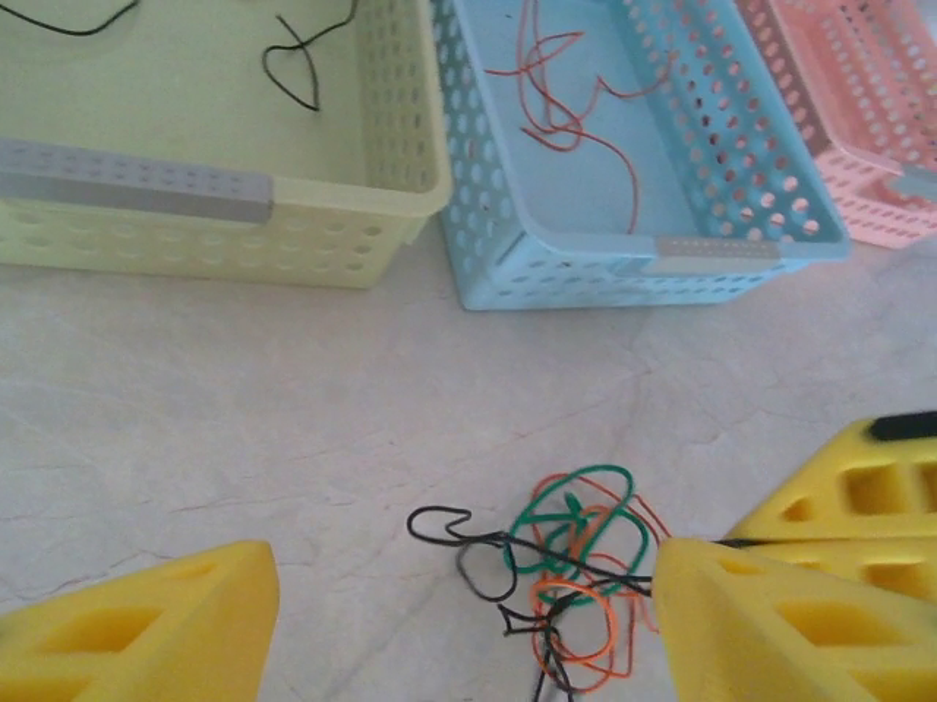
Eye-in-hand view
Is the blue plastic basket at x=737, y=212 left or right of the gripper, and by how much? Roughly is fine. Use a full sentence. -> The horizontal offset in the image from the tool tip to the blue plastic basket at x=737, y=212 is 7 inches to the right.
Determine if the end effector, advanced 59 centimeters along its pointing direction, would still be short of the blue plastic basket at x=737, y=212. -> No
